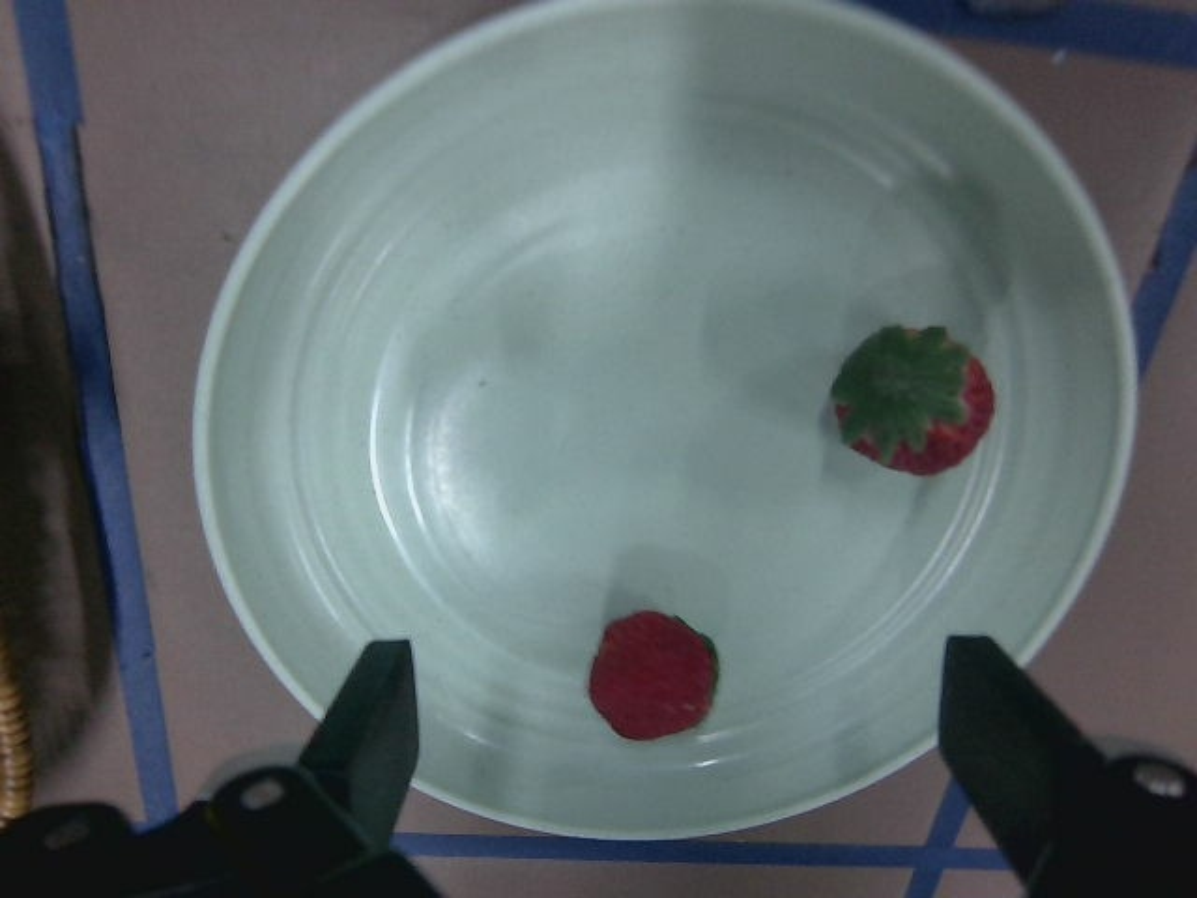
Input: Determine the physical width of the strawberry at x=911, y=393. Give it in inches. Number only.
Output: 1.2
